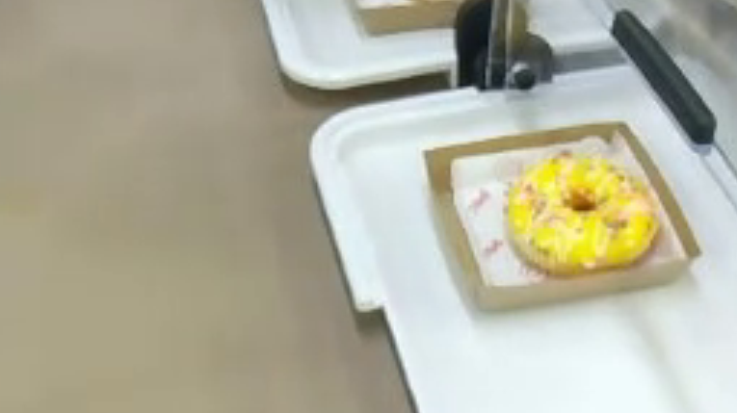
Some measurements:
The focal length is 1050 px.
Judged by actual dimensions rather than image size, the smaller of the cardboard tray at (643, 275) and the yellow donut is the yellow donut.
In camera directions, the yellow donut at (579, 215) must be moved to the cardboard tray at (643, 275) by 1.3 inches to the right, 1.5 inches down and 0.8 inches back.
